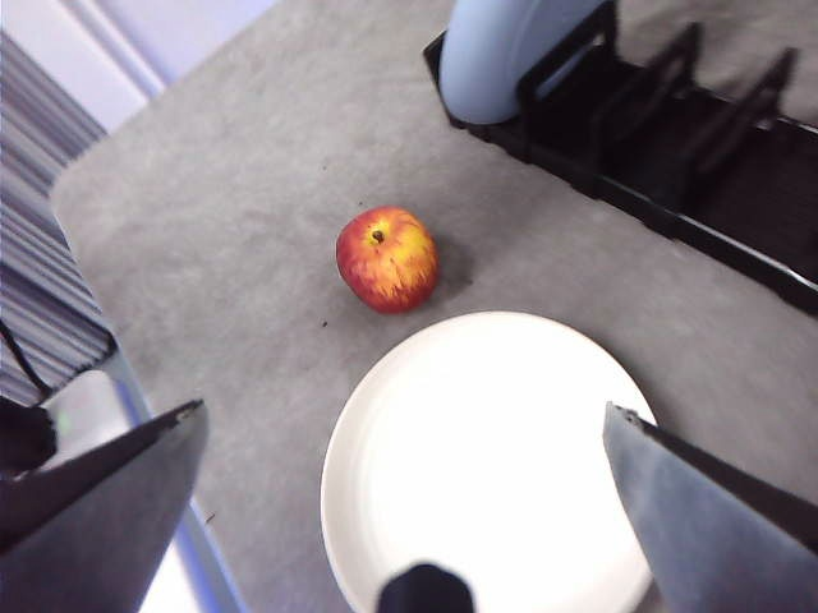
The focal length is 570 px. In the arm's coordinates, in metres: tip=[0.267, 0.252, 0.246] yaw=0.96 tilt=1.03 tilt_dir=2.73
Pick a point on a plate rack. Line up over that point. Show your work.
Plate rack: pixel (716, 166)
Going straight down, the gripper lands at: (545, 592)
Offset right in the image ≈ 0.148 m
Offset up in the image ≈ 0.243 m
Image right, in the arm's axes = (cos(yaw), sin(yaw)) = (cos(0.96), sin(0.96)) = (0.574, 0.819)
Image up, in the arm's axes = (-sin(yaw), cos(yaw)) = (-0.819, 0.574)
Move = offset right × image right + offset up × image up = 0.148 × (0.574, 0.819) + 0.243 × (-0.819, 0.574) = (-0.114, 0.261) m
Goal = tip + move = (0.267, 0.252) + (-0.114, 0.261) = (0.153, 0.513) m
Length of the move = √((-0.114)² + 0.261²) = 0.285 m
Lined up already (within 0.02 m)? 0.285 ≥ 0.02, so no
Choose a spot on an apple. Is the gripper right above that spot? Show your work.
Apple: pixel (387, 259)
Going straight down, the gripper lands at: (545, 592)
Offset right in the image ≈ -0.072 m
Offset up in the image ≈ 0.195 m
Image right, in the arm's axes = (cos(yaw), sin(yaw)) = (cos(0.96), sin(0.96)) = (0.574, 0.819)
Image up, in the arm's axes = (-sin(yaw), cos(yaw)) = (-0.819, 0.574)
Move = offset right × image right + offset up × image up = -0.072 × (0.574, 0.819) + 0.195 × (-0.819, 0.574) = (-0.201, 0.053) m
Goal = tip + move = (0.267, 0.252) + (-0.201, 0.053) = (0.066, 0.305) m
Length of the move = √((-0.201)² + 0.053²) = 0.208 m
Lined up (within 0.02 m)? 0.208 ≥ 0.02, so no
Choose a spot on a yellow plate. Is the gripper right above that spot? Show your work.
Yellow plate: pixel (486, 447)
Going straight down, the gripper lands at: (545, 592)
Offset right in the image ≈ -0.026 m
Offset up in the image ≈ 0.082 m
Image right, in the arm's axes = (cos(yaw), sin(yaw)) = (cos(0.96), sin(0.96)) = (0.574, 0.819)
Image up, in the arm's axes = (-sin(yaw), cos(yaw)) = (-0.819, 0.574)
Move = offset right × image right + offset up × image up = -0.026 × (0.574, 0.819) + 0.082 × (-0.819, 0.574) = (-0.082, 0.026) m
Goal = tip + move = (0.267, 0.252) + (-0.082, 0.026) = (0.185, 0.278) m
Length of the move = √((-0.082)² + 0.026²) = 0.086 m
Lined up (within 0.02 m)? 0.086 ≥ 0.02, so no
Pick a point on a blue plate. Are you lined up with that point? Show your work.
Blue plate: pixel (511, 45)
Going straight down, the gripper lands at: (545, 592)
Offset right in the image ≈ 0.032 m, ignoring height (the point only appears left of the landing spot because of the viewpoint)
Offset up in the image ≈ 0.295 m
Image right, in the arm's axes = (cos(yaw), sin(yaw)) = (cos(0.96), sin(0.96)) = (0.574, 0.819)
Image up, in the arm's axes = (-sin(yaw), cos(yaw)) = (-0.819, 0.574)
Move = offset right × image right + offset up × image up = 0.032 × (0.574, 0.819) + 0.295 × (-0.819, 0.574) = (-0.223, 0.196) m
Goal = tip + move = (0.267, 0.252) + (-0.223, 0.196) = (0.044, 0.448) m
Length of the move = √((-0.223)² + 0.196²) = 0.297 m
Lined up (within 0.02 m)? 0.297 ≥ 0.02, so no
